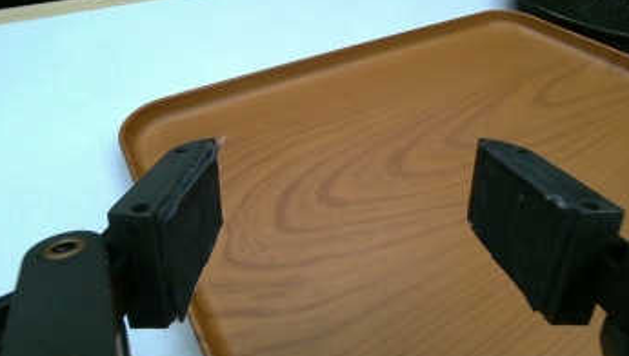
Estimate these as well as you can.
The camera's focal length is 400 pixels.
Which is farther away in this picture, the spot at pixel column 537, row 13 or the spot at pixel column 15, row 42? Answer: the spot at pixel column 537, row 13
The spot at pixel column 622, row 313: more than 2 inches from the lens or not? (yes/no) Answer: yes
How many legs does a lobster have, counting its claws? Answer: Ten legs.
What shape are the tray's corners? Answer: The corners that can be seen are rounded.
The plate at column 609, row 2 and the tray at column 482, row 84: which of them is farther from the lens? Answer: the plate
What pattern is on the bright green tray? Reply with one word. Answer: Woodgrain, though the tray is brown, not green.
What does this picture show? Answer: An empty brown wood-grain tray lies on a pale surface, with the two black fingers of a gripper in front of it and part of a dark object at the top right.
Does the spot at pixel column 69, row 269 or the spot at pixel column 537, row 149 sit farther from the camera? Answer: the spot at pixel column 537, row 149
